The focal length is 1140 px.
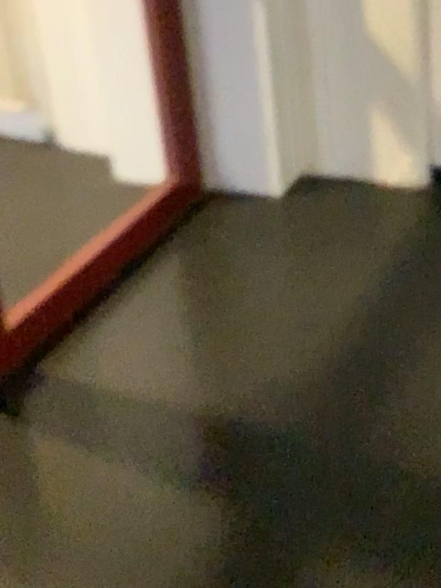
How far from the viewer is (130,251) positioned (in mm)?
3186

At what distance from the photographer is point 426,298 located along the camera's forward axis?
2.88 m

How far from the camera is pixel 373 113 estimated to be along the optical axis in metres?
3.30

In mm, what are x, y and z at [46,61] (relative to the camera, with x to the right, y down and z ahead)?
(-578, -769, 3748)

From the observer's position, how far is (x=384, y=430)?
2439 millimetres

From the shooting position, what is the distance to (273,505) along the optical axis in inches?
90.0

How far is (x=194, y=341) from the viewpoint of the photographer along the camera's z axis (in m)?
2.83

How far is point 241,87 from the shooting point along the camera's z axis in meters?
3.33

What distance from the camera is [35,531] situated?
2274mm

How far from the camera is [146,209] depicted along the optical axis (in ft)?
10.8
